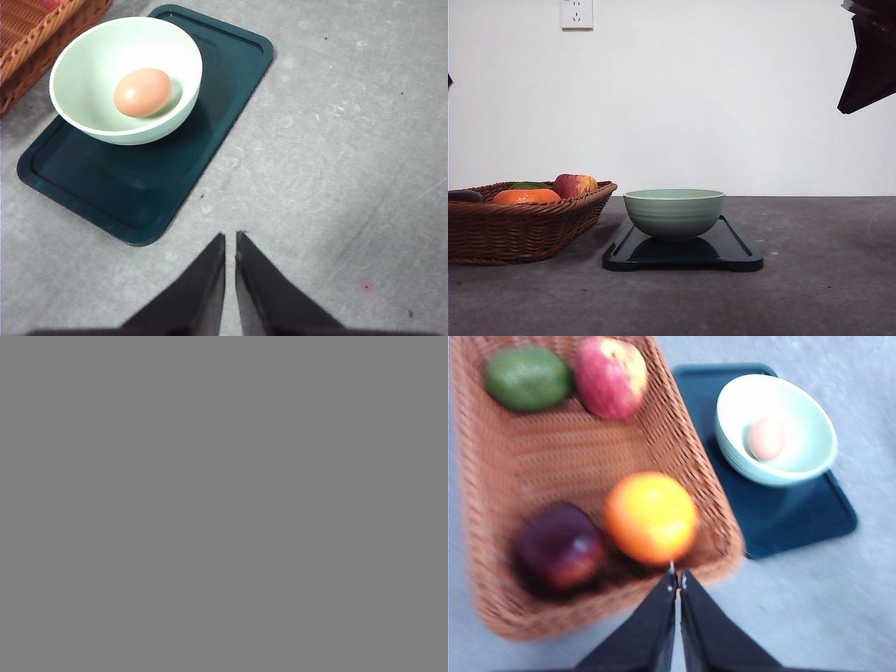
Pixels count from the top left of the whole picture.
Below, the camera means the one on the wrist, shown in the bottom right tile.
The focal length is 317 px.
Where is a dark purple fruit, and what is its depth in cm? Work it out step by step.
Location: (559, 549)
Edges: (533, 518), (588, 577)
Size in pixels = √((588 − 533)² + (577 − 518)²) = 81 px
Actual size ≈ 5.9 cm
Distance = focal length × actual size / size in pixels = 317 × 5.9 / 81 = 23.1 cm
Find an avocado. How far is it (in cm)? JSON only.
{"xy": [528, 379], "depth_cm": 29.5}
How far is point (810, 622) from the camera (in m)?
0.315
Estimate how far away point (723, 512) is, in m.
0.273
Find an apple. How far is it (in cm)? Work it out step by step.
Location: (610, 375)
Edges: (576, 377), (646, 377)
Size in pixels = 646 − 576 = 70 px
Actual size ≈ 6.9 cm
Distance = focal length × actual size / size in pixels = 317 × 6.9 / 70 = 31.2 cm
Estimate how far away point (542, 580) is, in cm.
22.1
